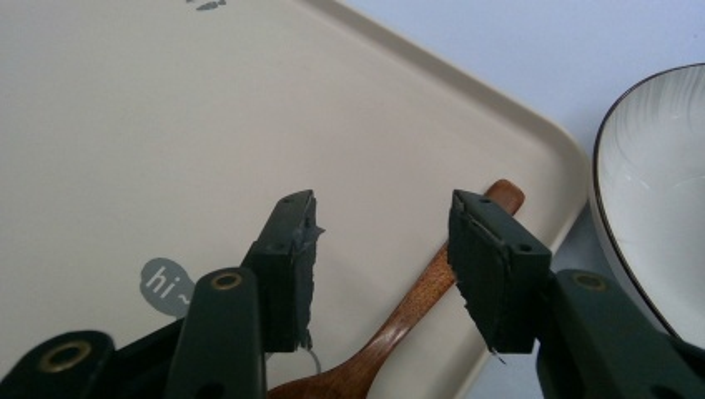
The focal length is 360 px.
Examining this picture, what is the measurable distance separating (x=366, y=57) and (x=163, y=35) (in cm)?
13.1

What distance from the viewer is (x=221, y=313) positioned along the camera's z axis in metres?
0.059

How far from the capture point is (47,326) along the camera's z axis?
0.484 ft

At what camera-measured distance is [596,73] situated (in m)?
0.221

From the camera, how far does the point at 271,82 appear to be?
0.694 ft

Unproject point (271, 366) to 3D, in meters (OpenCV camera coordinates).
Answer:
(-0.031, 0.066, 0.141)

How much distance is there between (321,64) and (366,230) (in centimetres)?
11.1

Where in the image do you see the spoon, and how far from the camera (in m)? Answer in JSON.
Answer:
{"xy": [416, 300], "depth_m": 0.147}

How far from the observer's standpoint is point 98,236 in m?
0.166

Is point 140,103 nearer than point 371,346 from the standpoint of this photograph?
No

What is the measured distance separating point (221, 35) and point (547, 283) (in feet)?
0.769

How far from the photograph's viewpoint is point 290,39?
228 millimetres

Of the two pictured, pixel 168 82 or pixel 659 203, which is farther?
pixel 168 82

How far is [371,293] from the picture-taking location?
15.5cm

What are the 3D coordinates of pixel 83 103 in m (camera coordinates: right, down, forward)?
(-0.152, -0.054, 0.203)

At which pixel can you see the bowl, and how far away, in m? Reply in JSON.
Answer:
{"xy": [657, 183], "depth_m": 0.173}

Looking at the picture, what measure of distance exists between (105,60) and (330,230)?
17.9 centimetres

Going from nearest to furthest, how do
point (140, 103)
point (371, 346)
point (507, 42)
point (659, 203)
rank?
point (371, 346), point (659, 203), point (140, 103), point (507, 42)

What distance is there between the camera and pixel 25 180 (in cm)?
18.0
